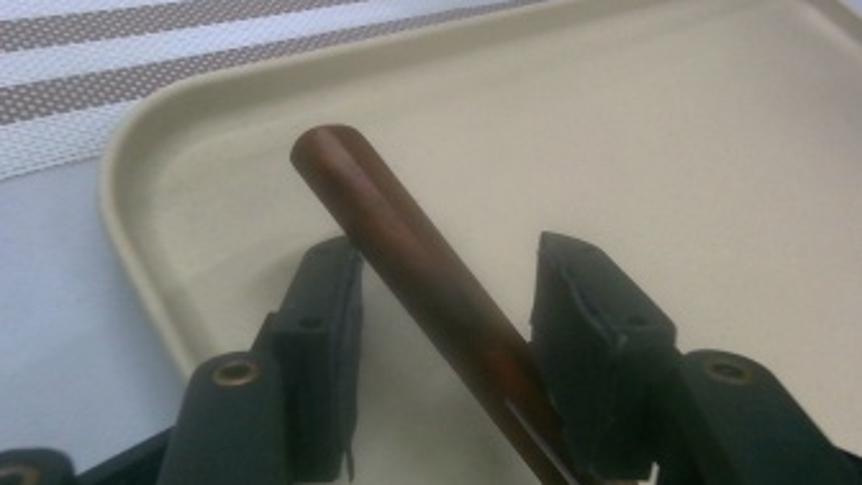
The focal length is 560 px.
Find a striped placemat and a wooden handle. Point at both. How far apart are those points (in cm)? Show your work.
Striped placemat: pixel (19, 34), depth ≈ 14.1 cm
Wooden handle: pixel (401, 242), depth ≈ 8.9 cm
Offset in the image plane ≈ 11.1 cm
Depth offset = 14.1 − 8.9 = 5.2 cm
Straight-line distance = √(offset in the image plane² + depth offset²) = √(11.1² + 5.2²) = 12.3 cm
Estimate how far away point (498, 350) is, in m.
0.090
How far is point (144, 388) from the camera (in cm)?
10.5
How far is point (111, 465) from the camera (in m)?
0.064
